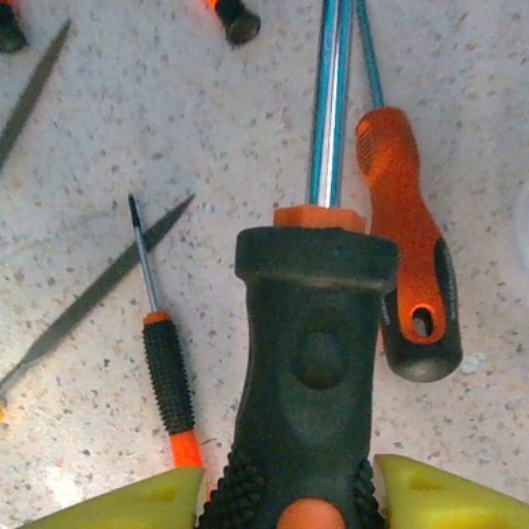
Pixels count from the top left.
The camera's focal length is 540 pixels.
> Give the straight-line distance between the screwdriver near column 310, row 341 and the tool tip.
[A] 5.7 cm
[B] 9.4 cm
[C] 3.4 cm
C
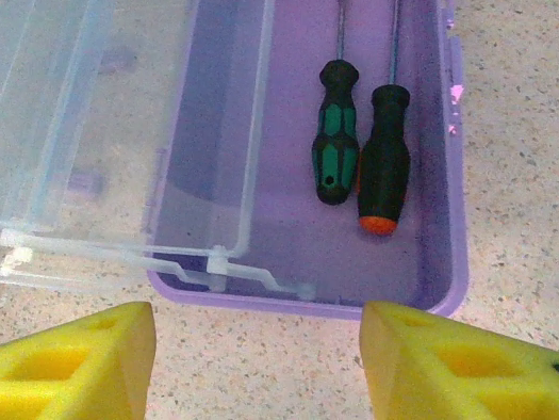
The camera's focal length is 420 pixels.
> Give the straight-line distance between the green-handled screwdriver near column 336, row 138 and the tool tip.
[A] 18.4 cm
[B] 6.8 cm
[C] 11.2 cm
A
